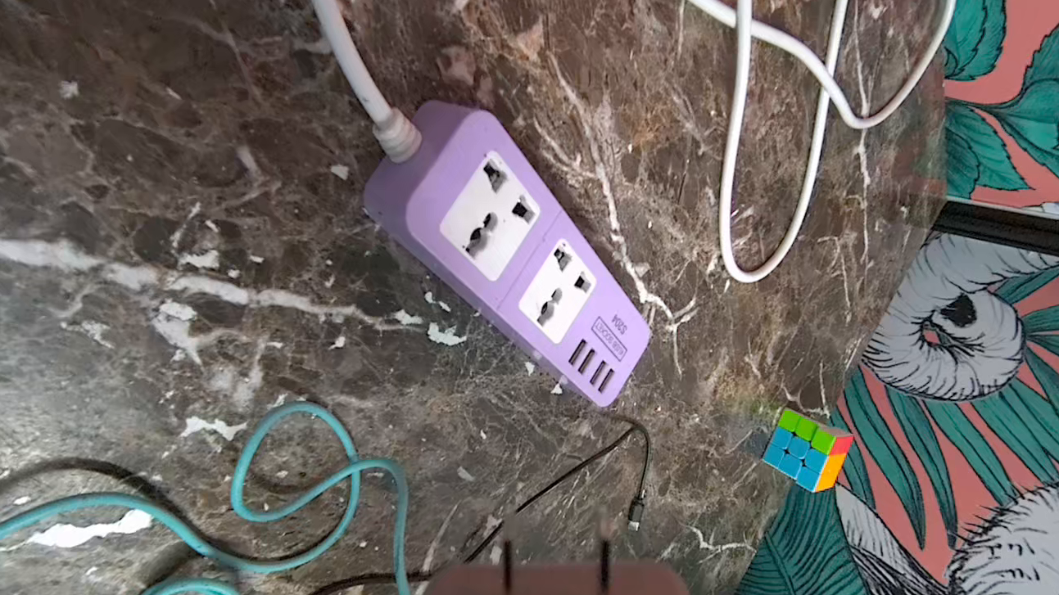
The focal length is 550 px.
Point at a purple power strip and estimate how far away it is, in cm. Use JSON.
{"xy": [467, 206], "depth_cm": 19.5}
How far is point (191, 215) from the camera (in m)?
0.167
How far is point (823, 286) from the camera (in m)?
0.519
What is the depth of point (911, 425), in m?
0.693
